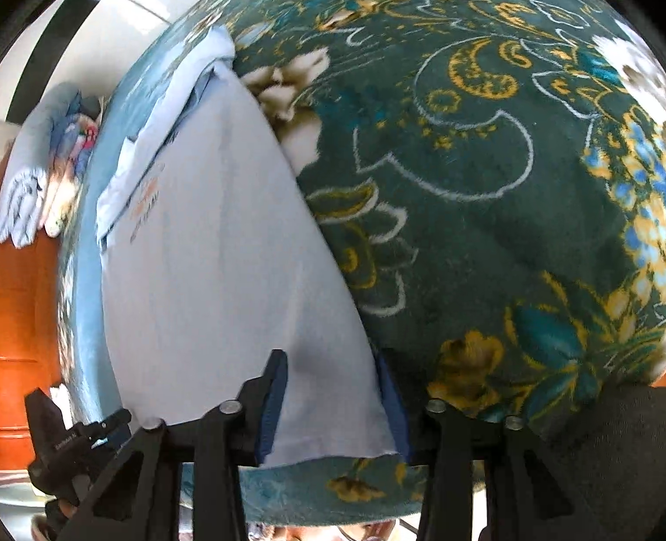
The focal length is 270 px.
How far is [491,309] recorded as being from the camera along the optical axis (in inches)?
3.75

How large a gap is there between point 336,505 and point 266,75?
1.076 feet

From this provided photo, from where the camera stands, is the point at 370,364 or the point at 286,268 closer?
the point at 370,364

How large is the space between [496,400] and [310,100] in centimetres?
20.0

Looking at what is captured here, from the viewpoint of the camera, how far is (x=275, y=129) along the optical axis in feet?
0.53

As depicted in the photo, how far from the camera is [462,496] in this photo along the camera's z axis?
0.04 metres

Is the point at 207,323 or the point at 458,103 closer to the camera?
the point at 458,103

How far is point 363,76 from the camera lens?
0.14 meters

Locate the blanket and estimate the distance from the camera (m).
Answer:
[483, 207], 0.101 m

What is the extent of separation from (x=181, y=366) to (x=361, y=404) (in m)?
0.14

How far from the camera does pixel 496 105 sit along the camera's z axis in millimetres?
100

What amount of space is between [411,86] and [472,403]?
0.17m

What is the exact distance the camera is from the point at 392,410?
8.8 cm

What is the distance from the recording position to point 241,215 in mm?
158

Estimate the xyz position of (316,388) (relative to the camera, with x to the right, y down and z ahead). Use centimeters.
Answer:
(-0.8, 5.9, 12.4)

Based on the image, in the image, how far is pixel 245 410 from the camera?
0.07m

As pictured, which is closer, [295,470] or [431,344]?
[431,344]

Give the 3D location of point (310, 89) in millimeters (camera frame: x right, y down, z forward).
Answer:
(-15, -126, 155)
